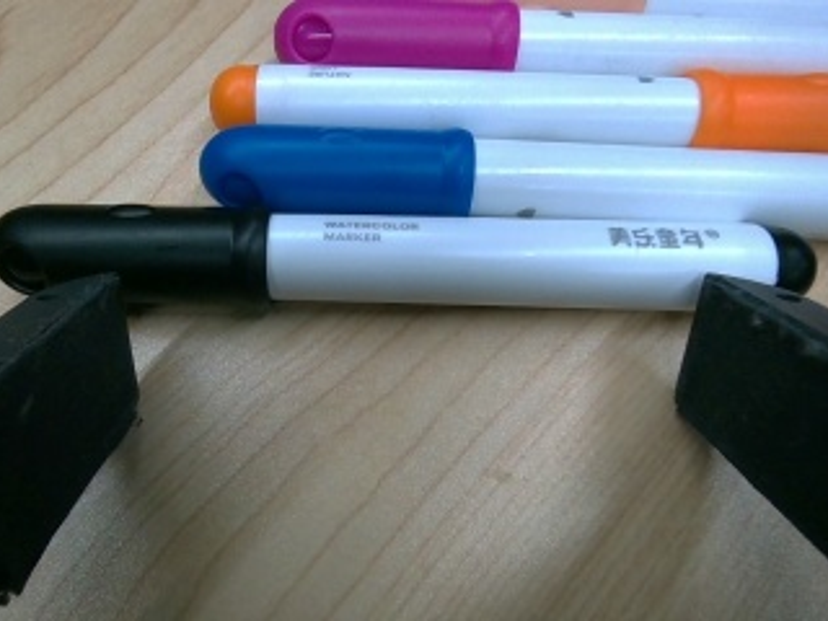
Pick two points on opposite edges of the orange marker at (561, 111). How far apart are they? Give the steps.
Physical size ≈ 1.2 cm
Endpoints: (560, 141), (563, 77)
Size in pixels = √((563 - 560)² + (141 - 77)²) = 64 px
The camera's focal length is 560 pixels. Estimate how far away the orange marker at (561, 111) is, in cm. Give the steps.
Distance from the camera = focal length · physical size / size in pixels = 560 · 1.2 / 64 = 10.5 cm
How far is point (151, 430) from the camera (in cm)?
9.3
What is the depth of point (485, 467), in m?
0.092
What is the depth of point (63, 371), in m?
0.067
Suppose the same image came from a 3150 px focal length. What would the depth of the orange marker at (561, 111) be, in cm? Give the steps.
Distance from the camera = focal length · physical size / size in pixels = 3150 · 1.2 / 64 = 59.1 cm
